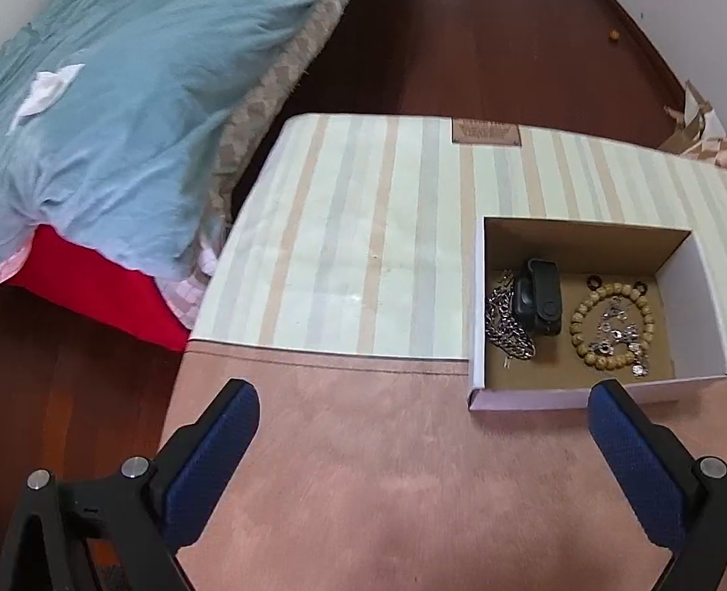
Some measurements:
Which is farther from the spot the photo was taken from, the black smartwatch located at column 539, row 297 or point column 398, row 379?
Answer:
Point column 398, row 379.
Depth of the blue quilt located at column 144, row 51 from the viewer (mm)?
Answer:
~328 millimetres.
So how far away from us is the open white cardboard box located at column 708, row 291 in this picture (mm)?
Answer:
~206 millimetres.
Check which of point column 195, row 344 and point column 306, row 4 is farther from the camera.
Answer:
Point column 306, row 4.
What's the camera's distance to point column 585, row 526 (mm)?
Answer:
~217 millimetres.
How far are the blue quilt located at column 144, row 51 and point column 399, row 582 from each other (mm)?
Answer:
~536 millimetres.
